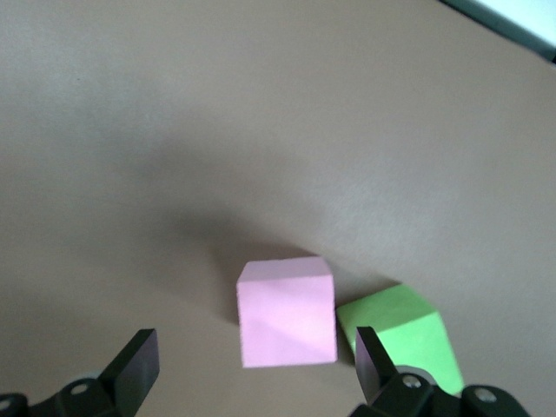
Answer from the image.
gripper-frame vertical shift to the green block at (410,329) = Down: 2.6 centimetres.
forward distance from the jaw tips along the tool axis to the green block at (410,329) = 5.4 centimetres.
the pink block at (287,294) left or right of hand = Right.
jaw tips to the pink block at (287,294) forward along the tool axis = 5.5 centimetres.
